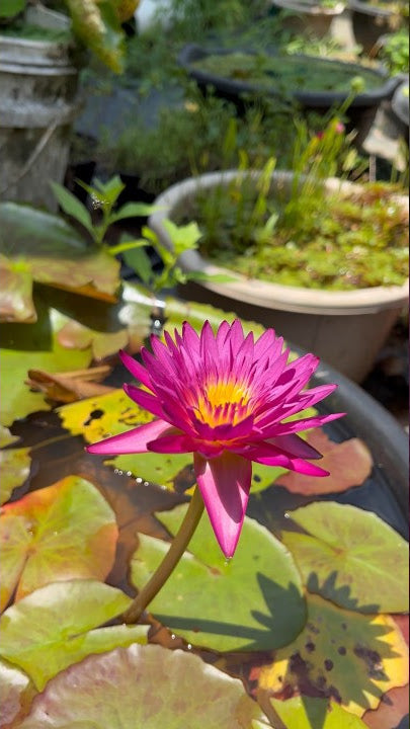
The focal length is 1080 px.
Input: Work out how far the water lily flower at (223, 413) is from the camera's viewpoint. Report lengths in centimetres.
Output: 58.7cm
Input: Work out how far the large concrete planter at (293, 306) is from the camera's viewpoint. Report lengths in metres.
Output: 1.538m
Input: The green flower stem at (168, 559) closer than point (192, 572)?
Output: yes
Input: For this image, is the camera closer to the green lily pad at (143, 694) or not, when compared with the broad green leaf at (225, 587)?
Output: yes
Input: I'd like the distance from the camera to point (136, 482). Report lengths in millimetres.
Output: 912mm
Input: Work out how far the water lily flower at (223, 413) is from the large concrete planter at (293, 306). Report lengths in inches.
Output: 37.9in
